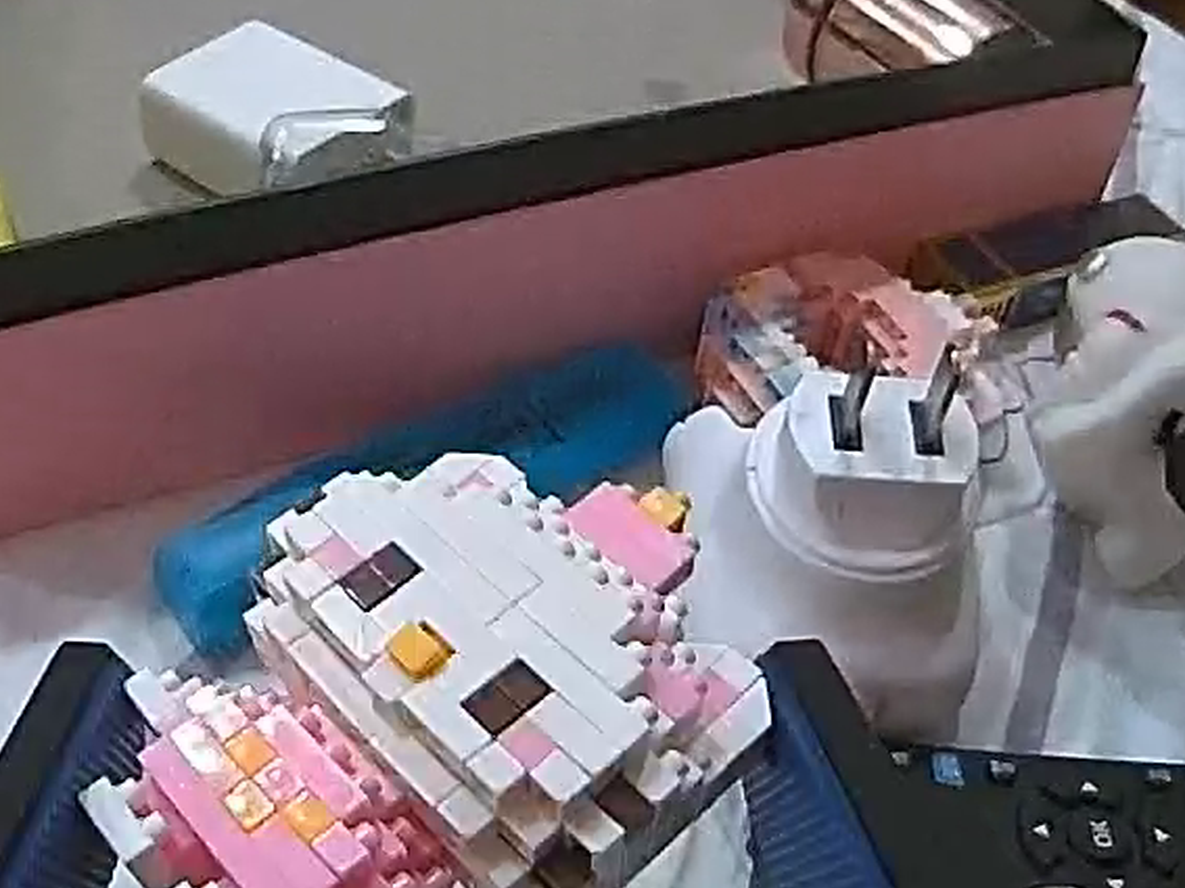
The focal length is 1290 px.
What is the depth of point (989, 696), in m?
0.20
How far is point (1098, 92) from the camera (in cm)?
26.5
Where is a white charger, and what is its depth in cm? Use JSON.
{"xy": [256, 107], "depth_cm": 27.2}
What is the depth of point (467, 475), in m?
0.12
